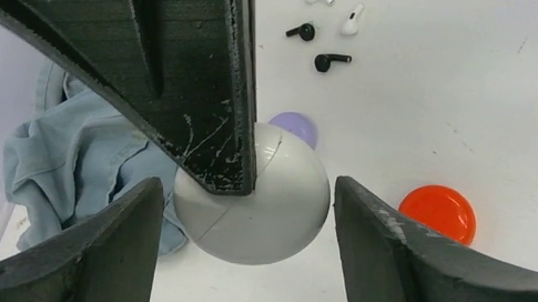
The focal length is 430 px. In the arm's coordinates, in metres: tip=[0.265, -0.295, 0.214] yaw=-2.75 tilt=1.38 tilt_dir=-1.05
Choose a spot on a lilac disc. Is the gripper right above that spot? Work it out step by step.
Lilac disc: at (300, 124)
Where the gripper would land: (247, 186)
Offset right in the image: about -0.067 m, after correcting for the viewing angle (in raw pixels, the point is right of the landing spot)
Offset up in the image: about 0.116 m
Image right, in the arm's axes = (cos(yaw), sin(yaw)) = (cos(-2.75), sin(-2.75)) = (-0.924, -0.382)
Image up, in the arm's axes = (-sin(yaw), cos(yaw)) = (0.382, -0.924)
Move = offset right * image right + offset up * image up = -0.067 * (-0.924, -0.382) + 0.116 * (0.382, -0.924) = (0.106, -0.082) m
New position = tip + move = (0.265, -0.295) + (0.106, -0.082) = (0.371, -0.377) m
Length of the move = sqrt(0.106^2 + (-0.082)^2) = 0.134 m
Lined up (within 0.02 m)? 0.134 >= 0.02, so no
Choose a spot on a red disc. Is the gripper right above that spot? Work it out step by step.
Red disc: at (436, 205)
Where the gripper would land: (247, 186)
Offset right in the image: about 0.027 m
Offset up in the image: about 0.031 m, after correcting for the viewing angle (in raw pixels, the point is below the landing spot)
Image right, in the arm's axes = (cos(yaw), sin(yaw)) = (cos(-2.75), sin(-2.75)) = (-0.924, -0.382)
Image up, in the arm's axes = (-sin(yaw), cos(yaw)) = (0.382, -0.924)
Move = offset right * image right + offset up * image up = 0.027 * (-0.924, -0.382) + 0.031 * (0.382, -0.924) = (-0.013, -0.039) m
New position = tip + move = (0.265, -0.295) + (-0.013, -0.039) = (0.252, -0.334) m
Length of the move = sqrt((-0.013)^2 + (-0.039)^2) = 0.041 m
Lined up (within 0.02 m)? 0.041 >= 0.02, so no
